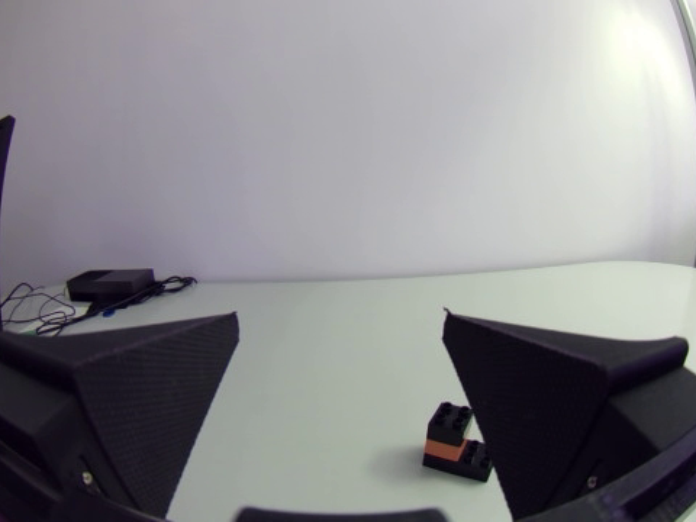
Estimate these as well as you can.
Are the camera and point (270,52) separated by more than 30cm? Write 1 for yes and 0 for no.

1

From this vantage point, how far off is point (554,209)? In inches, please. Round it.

Somewhere near 30in.

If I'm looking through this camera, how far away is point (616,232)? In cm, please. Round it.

I'd say 78cm.

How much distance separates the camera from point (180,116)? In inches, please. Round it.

I'd say 27in.

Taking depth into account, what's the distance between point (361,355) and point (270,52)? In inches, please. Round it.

Estimated: 27in.

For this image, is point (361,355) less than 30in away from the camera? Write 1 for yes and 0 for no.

1

